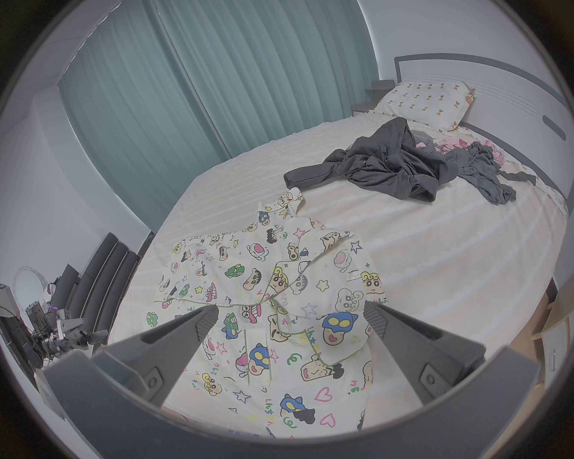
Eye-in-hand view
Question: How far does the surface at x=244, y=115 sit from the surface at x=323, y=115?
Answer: 0.732 m.

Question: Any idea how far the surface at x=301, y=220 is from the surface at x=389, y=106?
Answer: 1.132 m.

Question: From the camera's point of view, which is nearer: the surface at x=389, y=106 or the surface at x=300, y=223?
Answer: The surface at x=300, y=223.

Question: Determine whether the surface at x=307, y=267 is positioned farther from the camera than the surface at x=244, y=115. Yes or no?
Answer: No.

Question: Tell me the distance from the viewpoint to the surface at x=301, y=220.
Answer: 0.349 m.

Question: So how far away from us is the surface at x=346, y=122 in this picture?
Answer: 0.921 m.

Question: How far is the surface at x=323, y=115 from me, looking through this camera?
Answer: 1.239 m.

